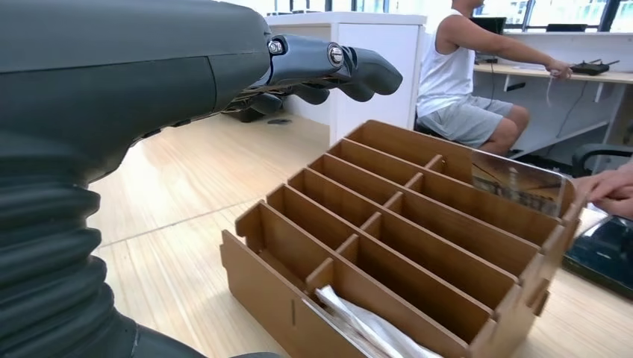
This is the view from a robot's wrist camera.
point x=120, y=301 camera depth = 0.280 metres
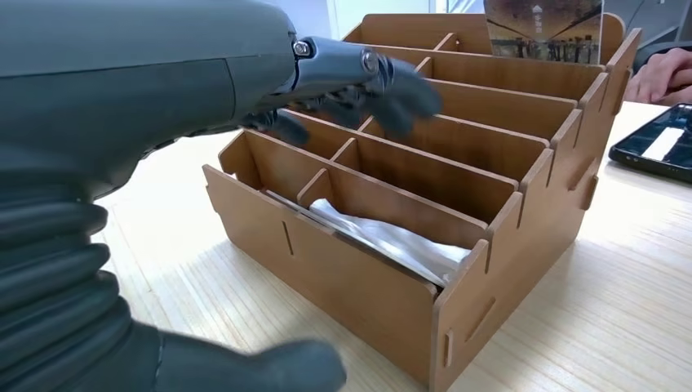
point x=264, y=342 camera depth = 0.199 metres
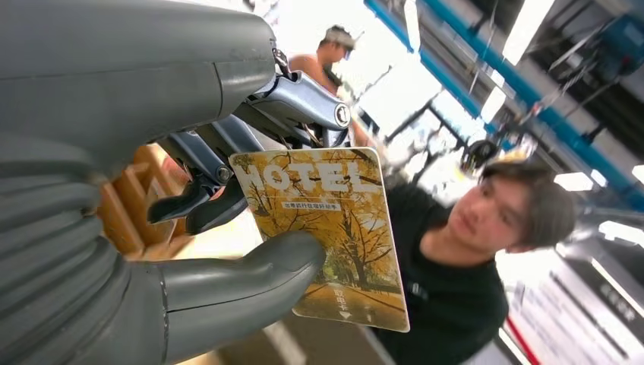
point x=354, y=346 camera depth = 0.277 metres
